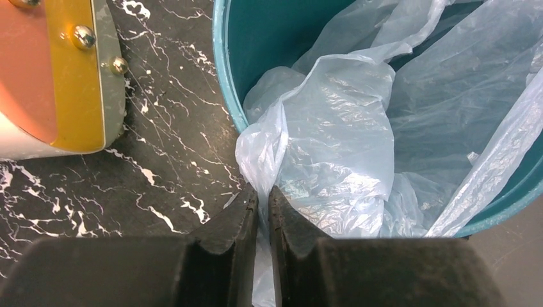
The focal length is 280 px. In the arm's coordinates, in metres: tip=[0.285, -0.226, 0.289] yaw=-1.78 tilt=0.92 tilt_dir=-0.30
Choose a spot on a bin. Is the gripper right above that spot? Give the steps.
Bin: at (266, 30)
Where the gripper would land: (241, 174)
Error right in the image ~ 0.018 m
Error up in the image ~ 0.152 m
Image right, in the arm's axes = (cos(yaw), sin(yaw)) = (cos(-1.78), sin(-1.78)) = (-0.208, -0.978)
Image up, in the arm's axes = (-sin(yaw), cos(yaw)) = (0.978, -0.208)
Move = error right * image right + error up * image up = 0.018 * (-0.208, -0.978) + 0.152 * (0.978, -0.208) = (0.145, -0.049) m
Goal = tip + move = (0.285, -0.226) + (0.145, -0.049) = (0.430, -0.275) m
Distance to move = sqrt(0.145**2 + (-0.049)**2) = 0.153 m
Lined up (within 0.02 m)? 0.153 >= 0.02, so no
